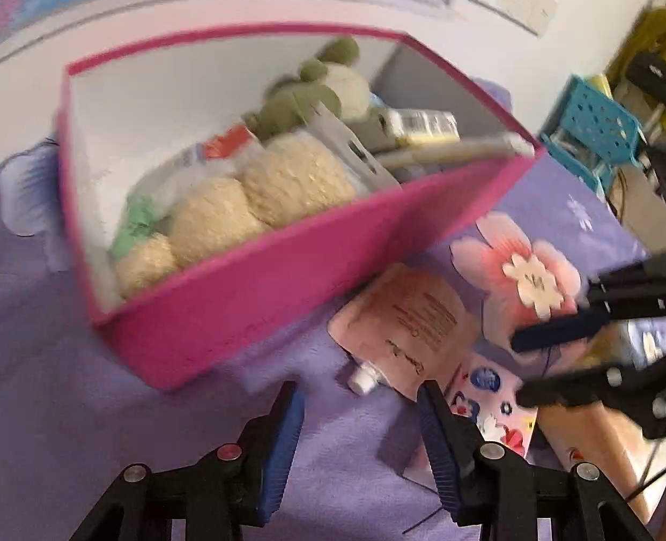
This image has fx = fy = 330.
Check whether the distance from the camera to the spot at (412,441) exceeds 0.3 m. No.
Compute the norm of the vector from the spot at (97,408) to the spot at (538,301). ~0.313 m
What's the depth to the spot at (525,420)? That's 0.142 m.
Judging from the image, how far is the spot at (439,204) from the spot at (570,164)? Estimated: 0.846 m.
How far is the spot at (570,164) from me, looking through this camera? Somewhere near 0.706 m.
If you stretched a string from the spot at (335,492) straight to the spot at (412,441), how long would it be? Close to 0.049 m.
